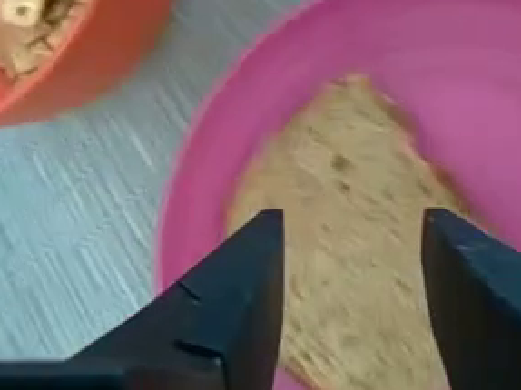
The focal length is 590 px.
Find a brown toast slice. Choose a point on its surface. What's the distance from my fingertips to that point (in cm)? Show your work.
Where the fingertips would meet: pixel (368, 244), depth: about 10.9 cm
Brown toast slice: pixel (349, 238), depth: about 19.0 cm
Ahead = object depth - fingertip depth = 19.0 - 10.9 = 8.1 cm
Right of the fingertips: about 0.2 cm
Down from the fingertips: about 1.2 cm
Straight-line distance = sqrt(ahead^2 + right^2 + down^2) = sqrt(8.1^2 + 0.2^2 + 1.2^2) = 8.2 cm
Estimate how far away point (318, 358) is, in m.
0.189
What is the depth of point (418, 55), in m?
0.199
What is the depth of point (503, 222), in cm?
18.8
